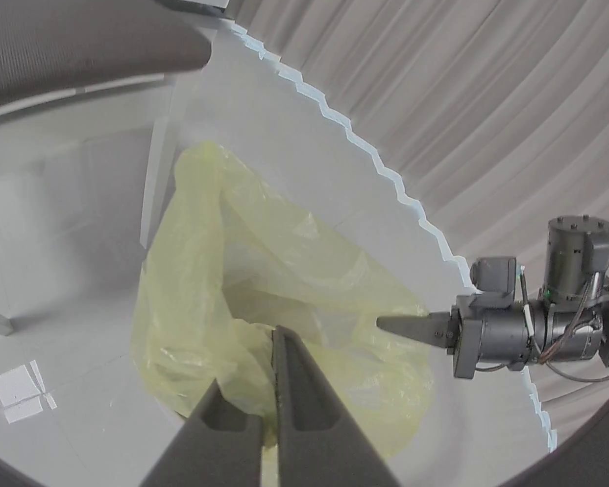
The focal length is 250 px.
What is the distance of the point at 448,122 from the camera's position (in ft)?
3.512

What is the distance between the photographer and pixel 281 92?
120.1 centimetres

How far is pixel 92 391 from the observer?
31.7cm

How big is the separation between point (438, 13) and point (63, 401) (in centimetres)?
176.1

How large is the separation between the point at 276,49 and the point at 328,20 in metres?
0.397

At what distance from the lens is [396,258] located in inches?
38.83

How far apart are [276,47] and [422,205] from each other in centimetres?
131.3

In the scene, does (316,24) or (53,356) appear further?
(316,24)

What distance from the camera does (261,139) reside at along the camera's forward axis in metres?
0.888

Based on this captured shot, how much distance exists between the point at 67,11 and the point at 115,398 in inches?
21.71

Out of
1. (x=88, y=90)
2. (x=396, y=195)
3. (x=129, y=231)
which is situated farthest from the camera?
(x=396, y=195)

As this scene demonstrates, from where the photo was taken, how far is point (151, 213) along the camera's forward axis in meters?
0.381

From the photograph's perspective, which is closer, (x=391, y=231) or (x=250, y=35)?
(x=391, y=231)

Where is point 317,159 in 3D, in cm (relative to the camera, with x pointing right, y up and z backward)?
(6.1, 34.9, -103.0)

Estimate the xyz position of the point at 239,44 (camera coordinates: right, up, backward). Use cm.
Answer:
(-39.0, 129.1, -129.8)

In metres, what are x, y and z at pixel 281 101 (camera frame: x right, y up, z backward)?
(-0.100, 0.709, -1.141)

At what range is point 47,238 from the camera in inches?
14.09

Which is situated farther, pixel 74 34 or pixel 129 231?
pixel 129 231

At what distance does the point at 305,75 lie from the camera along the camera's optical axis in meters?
1.300

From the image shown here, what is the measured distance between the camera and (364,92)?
1.222 metres

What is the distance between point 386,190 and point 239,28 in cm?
157.1

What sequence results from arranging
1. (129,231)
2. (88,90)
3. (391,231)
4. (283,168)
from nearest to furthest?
1. (88,90)
2. (129,231)
3. (283,168)
4. (391,231)

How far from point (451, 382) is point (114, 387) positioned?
101.0 cm
